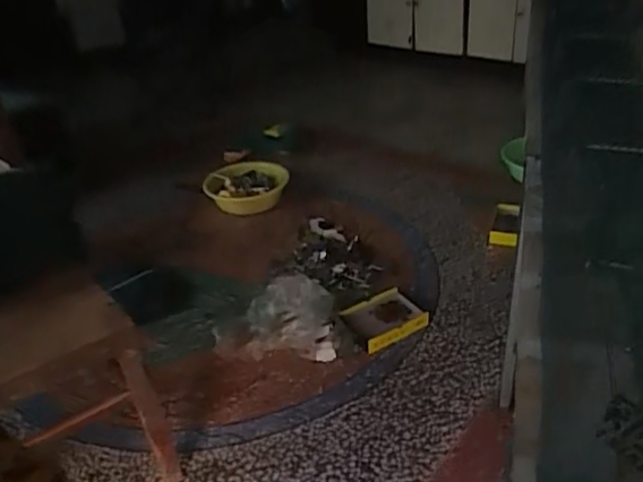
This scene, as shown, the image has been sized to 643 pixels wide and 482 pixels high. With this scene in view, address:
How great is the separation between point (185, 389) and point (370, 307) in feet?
1.773

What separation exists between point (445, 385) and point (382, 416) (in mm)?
186

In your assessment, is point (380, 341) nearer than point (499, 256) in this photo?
Yes

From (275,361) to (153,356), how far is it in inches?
13.30

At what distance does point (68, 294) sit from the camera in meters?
1.260

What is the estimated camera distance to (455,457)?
1.406 metres

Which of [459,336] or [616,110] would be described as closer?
[616,110]

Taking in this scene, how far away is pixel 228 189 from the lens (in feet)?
6.777

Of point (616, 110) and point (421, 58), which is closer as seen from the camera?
point (616, 110)

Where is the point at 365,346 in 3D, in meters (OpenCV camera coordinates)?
(0.115, 0.278, 1.658)

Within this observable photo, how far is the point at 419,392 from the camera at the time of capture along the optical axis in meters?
1.565

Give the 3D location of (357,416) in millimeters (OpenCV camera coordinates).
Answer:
(85, 421, 1510)

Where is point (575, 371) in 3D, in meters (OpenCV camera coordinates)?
(0.300, 0.154, 0.732)

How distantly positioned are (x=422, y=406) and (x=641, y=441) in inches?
36.04

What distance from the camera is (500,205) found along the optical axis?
2055 millimetres

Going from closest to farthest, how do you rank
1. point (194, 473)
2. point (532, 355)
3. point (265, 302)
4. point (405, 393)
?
point (532, 355) < point (194, 473) < point (405, 393) < point (265, 302)

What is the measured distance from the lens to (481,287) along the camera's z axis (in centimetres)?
186.9

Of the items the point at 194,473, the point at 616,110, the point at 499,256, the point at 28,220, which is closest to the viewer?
the point at 616,110

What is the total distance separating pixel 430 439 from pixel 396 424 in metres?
0.089

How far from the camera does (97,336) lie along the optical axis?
1178mm

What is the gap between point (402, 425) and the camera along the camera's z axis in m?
1.485

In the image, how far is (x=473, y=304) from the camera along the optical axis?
1818 mm

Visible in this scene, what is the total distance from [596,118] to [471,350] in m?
0.779
